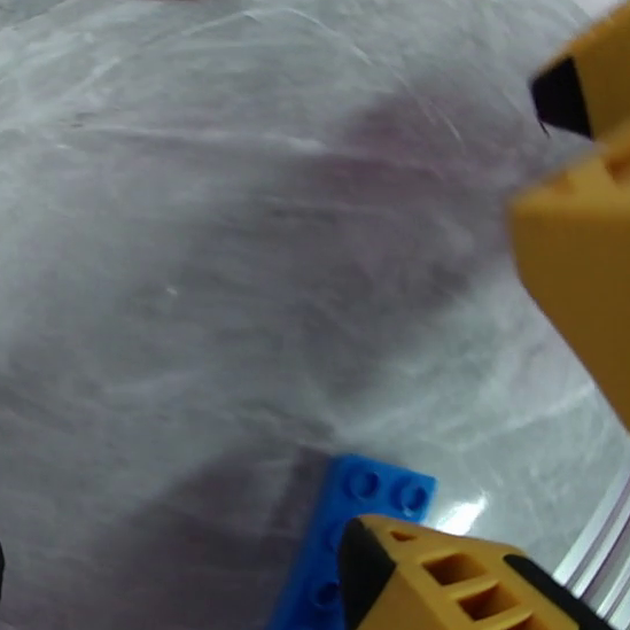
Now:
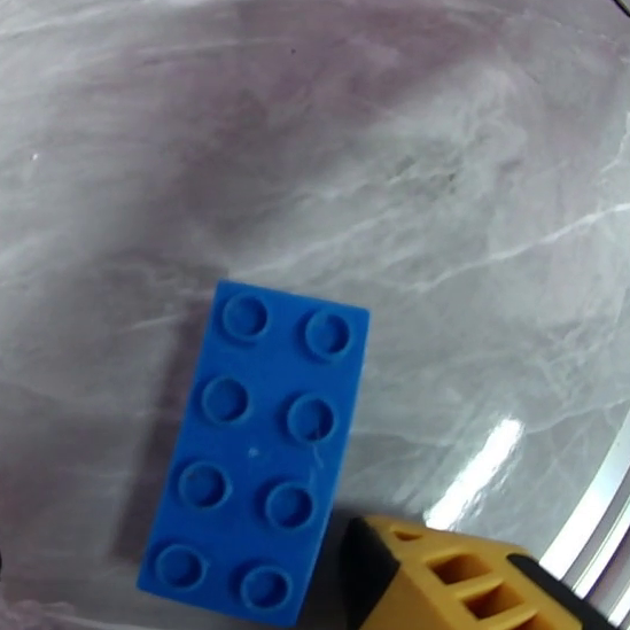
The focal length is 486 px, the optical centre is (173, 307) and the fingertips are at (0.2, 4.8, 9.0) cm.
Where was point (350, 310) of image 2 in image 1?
[426, 479]
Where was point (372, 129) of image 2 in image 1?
[446, 315]
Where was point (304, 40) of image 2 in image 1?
[404, 217]
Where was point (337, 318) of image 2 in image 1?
[421, 488]
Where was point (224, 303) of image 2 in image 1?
[351, 473]
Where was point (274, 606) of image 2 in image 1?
out of view
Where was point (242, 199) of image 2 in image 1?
[350, 368]
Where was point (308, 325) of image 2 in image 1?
[402, 490]
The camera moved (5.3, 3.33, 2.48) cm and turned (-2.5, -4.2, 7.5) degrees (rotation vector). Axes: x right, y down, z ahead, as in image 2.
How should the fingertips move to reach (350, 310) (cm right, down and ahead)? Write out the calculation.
Same point in image 1: (426, 479)
Lens distortion: too large to triangulate
Depth by eye ≈ 9.0 cm
Right of the camera ≈ 3.5 cm
Down from the camera ≈ 0.1 cm
From the fingertips = (right, down, depth) - fingertips = (3.5, 0.1, 9.0) - (0.2, 4.8, 9.0) = (3.3, -4.7, 0.0) cm
Between the fingers? no
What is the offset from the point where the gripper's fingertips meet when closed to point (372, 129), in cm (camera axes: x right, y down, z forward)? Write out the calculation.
Same point in image 1: (446, 315)
Lens distortion: too large to triangulate
Depth by eye ≈ 12.2 cm
Right of the camera ≈ 5.7 cm
Down from the camera ≈ -5.1 cm
From the fingertips = (right, down, depth) - fingertips = (5.7, -5.1, 12.2) - (0.2, 4.8, 9.0) = (5.5, -9.9, 3.2) cm
Between the fingers? no
